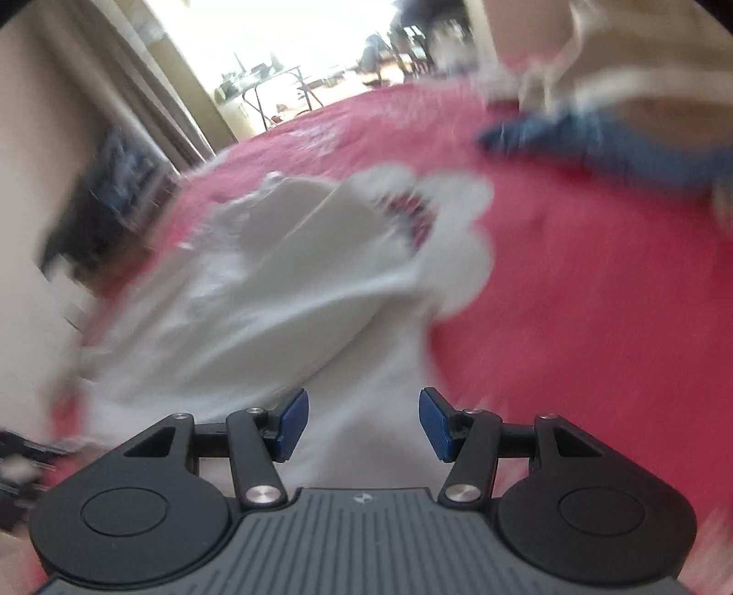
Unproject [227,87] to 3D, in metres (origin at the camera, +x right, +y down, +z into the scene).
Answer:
(-0.794, -1.325, 1.560)

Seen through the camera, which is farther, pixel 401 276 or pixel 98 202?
pixel 98 202

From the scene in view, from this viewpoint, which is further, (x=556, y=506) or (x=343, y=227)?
(x=343, y=227)

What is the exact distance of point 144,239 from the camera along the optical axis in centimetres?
49.0

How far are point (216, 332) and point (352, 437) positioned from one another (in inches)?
7.43

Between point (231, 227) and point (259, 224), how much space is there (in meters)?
0.07

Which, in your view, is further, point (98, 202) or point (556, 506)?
point (98, 202)

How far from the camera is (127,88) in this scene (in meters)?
1.00

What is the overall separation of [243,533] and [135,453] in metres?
0.04

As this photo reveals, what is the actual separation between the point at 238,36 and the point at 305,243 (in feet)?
8.11

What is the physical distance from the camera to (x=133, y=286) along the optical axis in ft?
1.53

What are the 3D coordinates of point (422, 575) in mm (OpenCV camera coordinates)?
(8, 38, 38)

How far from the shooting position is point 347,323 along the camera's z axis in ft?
0.79

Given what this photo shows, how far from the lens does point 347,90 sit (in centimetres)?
203.8

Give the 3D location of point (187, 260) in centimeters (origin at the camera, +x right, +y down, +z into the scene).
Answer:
(-23.6, -7.3, 41.0)

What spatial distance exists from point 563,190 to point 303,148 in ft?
1.33

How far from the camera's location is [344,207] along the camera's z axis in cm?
32.1

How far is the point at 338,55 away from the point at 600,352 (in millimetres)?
2851

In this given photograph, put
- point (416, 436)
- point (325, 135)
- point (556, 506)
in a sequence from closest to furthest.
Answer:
point (556, 506)
point (416, 436)
point (325, 135)

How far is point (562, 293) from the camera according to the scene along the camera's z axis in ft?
0.70

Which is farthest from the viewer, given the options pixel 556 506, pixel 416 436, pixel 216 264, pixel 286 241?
pixel 216 264

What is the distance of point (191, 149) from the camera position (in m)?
1.35

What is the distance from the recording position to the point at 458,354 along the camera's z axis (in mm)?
217
